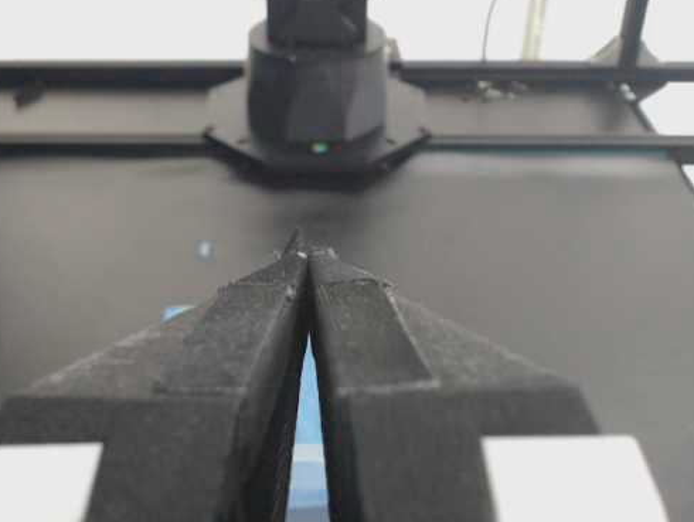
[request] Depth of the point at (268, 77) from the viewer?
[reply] roughly 74.0 cm
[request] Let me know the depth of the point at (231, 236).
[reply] roughly 68.3 cm
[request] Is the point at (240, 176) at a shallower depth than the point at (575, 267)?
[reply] no
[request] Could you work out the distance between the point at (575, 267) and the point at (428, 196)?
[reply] roughly 14.0 cm
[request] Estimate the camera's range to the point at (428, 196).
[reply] roughly 74.4 cm
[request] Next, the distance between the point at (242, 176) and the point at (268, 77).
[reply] roughly 8.7 cm
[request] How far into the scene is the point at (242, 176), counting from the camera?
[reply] roughly 76.5 cm
